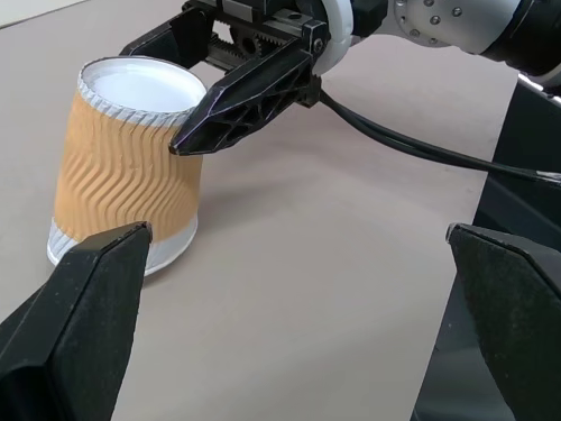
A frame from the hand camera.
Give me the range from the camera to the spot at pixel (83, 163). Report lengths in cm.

Around 19 centimeters.

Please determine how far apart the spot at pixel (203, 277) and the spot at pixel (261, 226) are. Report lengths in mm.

Around 52 millimeters.

